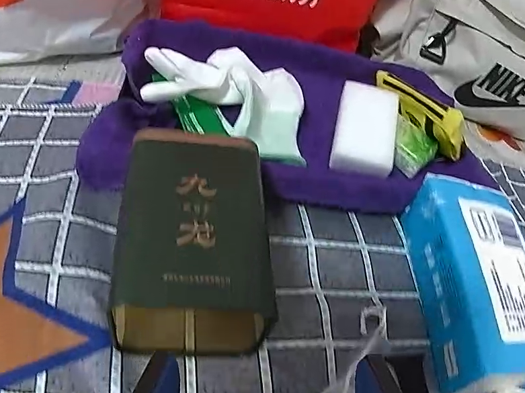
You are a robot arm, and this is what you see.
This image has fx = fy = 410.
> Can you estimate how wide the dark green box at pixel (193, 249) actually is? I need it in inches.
Around 3.1 inches.
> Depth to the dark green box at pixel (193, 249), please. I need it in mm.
Around 195 millimeters.
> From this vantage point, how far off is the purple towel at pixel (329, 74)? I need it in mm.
Around 428 millimeters.
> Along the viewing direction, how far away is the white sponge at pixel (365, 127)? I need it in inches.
Around 12.9 inches.
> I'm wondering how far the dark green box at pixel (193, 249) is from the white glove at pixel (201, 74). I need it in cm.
Around 20.3 centimeters.
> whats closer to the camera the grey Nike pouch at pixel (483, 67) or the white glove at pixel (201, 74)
The white glove.
